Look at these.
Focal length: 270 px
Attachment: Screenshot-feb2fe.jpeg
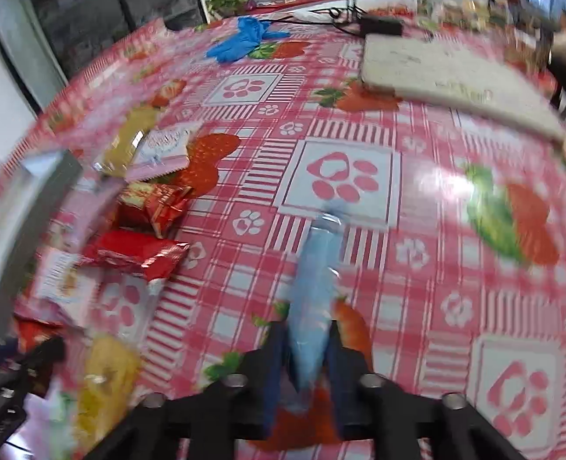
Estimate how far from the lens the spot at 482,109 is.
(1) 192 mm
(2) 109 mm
(1) 192 mm
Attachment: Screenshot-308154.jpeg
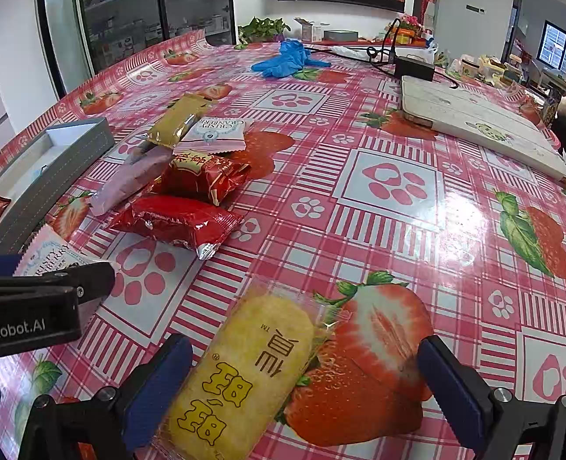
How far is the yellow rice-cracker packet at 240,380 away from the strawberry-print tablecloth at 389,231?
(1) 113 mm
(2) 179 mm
(1) 113 mm
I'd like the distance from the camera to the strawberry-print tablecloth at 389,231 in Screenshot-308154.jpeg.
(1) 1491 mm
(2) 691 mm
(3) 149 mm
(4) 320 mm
(3) 149 mm
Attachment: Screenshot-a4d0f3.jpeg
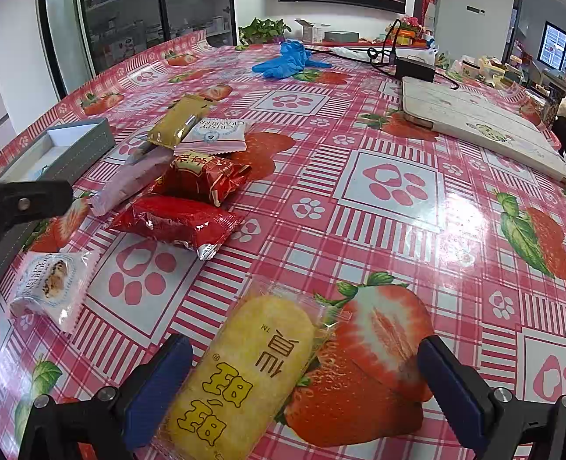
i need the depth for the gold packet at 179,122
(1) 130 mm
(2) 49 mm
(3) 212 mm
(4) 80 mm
(3) 212 mm
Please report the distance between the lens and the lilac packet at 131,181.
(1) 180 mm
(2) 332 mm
(1) 180 mm
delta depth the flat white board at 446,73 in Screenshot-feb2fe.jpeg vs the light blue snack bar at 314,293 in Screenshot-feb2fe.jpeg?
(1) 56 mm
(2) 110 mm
(2) 110 mm
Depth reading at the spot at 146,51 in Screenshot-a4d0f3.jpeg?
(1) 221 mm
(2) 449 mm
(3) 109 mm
(2) 449 mm
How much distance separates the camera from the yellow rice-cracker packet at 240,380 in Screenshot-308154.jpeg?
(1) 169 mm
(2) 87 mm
(2) 87 mm
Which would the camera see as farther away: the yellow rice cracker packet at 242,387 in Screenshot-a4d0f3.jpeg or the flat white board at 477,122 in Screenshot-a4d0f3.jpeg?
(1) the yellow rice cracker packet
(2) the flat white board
(2) the flat white board
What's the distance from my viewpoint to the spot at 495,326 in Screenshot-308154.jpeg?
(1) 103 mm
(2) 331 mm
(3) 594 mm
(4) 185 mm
(1) 103 mm
